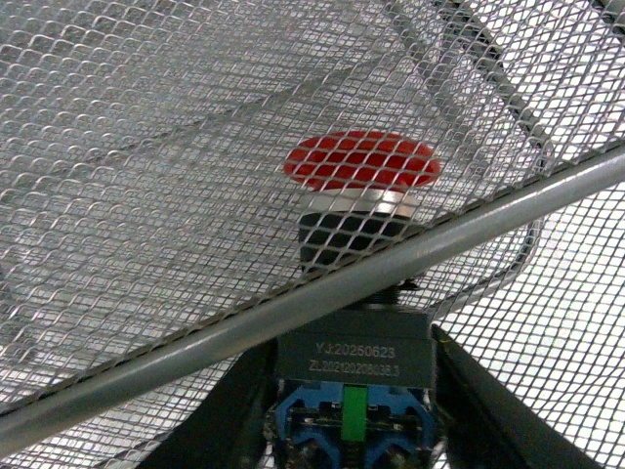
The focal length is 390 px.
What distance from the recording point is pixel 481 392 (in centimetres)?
7.2

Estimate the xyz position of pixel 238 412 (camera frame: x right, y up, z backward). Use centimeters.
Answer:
(-1.3, -3.0, -6.7)

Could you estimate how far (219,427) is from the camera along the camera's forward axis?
63 mm

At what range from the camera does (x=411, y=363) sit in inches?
2.90

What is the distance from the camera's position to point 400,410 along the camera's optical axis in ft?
0.242

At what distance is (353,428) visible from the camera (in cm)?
7.5

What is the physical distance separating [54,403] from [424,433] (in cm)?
7.1

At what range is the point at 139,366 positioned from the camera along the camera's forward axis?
7.4 cm

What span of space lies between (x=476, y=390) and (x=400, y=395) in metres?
0.014

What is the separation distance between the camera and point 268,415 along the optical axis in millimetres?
79

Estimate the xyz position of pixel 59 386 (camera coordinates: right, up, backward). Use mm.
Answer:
(-50, -29, -76)

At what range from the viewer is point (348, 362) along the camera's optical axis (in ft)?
0.244

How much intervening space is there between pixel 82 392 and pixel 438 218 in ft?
0.251

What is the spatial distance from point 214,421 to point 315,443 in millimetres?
22
